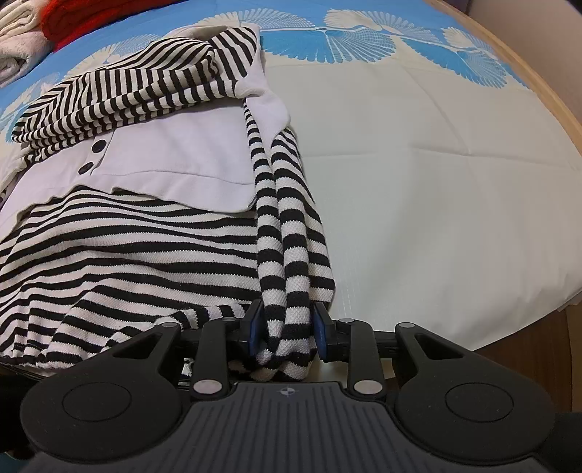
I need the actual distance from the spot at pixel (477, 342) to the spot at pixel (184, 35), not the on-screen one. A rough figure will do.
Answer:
508 millimeters
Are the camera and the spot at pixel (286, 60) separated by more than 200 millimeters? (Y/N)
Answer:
Y
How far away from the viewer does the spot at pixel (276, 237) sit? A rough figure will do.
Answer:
150 millimeters
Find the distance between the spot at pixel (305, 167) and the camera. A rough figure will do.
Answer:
230 millimeters
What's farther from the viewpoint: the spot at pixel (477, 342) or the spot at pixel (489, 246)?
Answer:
The spot at pixel (489, 246)
